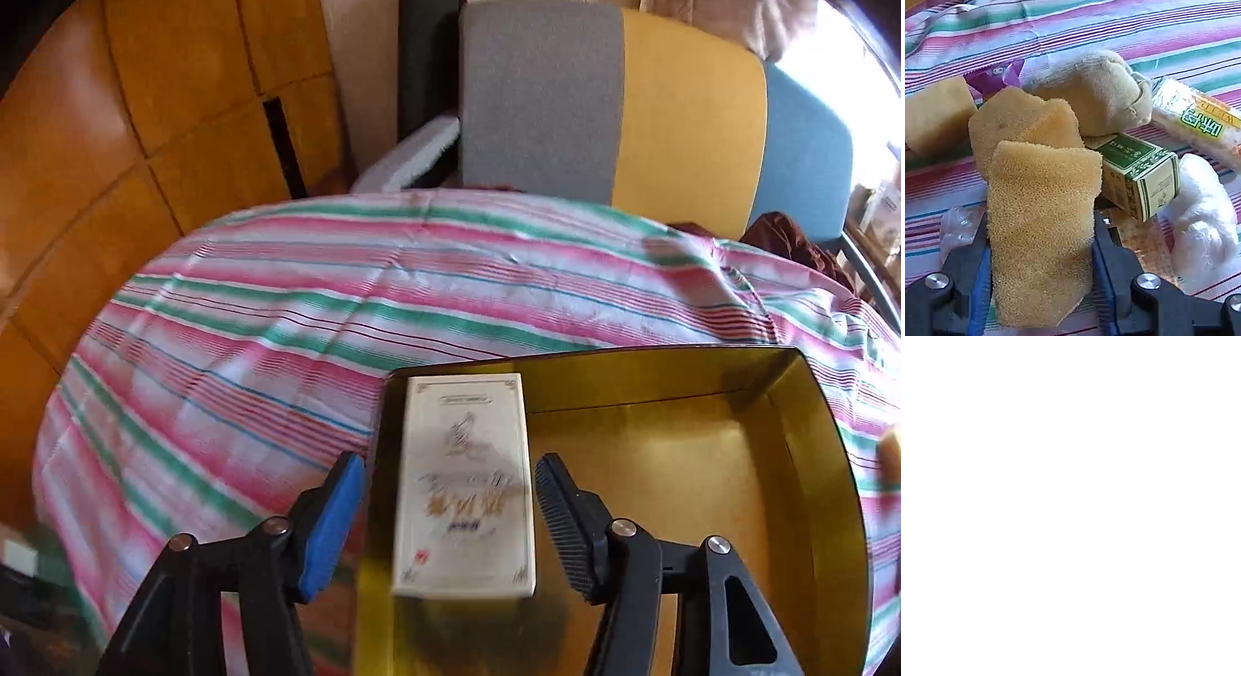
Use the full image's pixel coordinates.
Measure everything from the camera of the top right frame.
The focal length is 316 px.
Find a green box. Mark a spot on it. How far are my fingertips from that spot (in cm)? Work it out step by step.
Where the fingertips would meet: at (1043, 223), depth ~ 12.9 cm
Green box: at (1141, 174), depth ~ 15.4 cm
Ahead = object depth - fingertip depth = 15.4 - 12.9 = 2.5 cm
Right of the fingertips ~ 5.0 cm
Down from the fingertips ~ -1.7 cm
Straight-line distance = sqrt(ahead**2 + right**2 + down**2) = sqrt(2.5**2 + 5.0**2 + (-1.7)**2) = 5.8 cm
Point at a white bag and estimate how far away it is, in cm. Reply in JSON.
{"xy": [1202, 220], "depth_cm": 15.2}
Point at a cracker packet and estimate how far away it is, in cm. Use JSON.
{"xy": [1208, 128], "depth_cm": 20.5}
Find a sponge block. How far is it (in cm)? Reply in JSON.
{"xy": [935, 117], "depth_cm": 24.0}
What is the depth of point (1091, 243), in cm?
10.0
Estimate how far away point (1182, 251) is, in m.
0.151
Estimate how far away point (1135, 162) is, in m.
0.164
